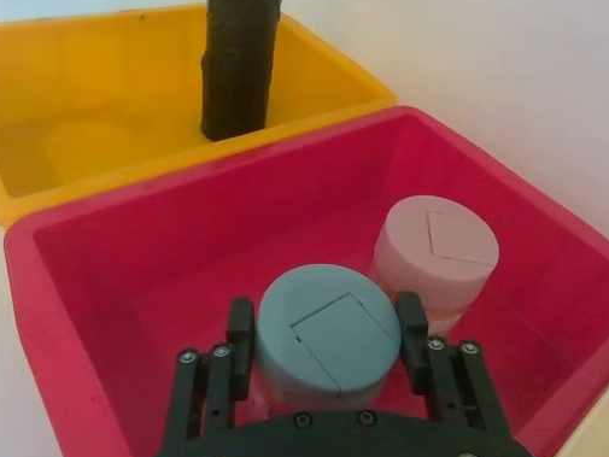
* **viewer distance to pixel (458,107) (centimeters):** 33.5
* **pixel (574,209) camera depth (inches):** 11.5
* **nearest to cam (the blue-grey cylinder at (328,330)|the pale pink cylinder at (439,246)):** blue-grey cylinder
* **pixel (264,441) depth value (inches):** 4.2
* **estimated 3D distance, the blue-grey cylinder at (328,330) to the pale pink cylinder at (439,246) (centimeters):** 6.1
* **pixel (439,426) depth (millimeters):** 109
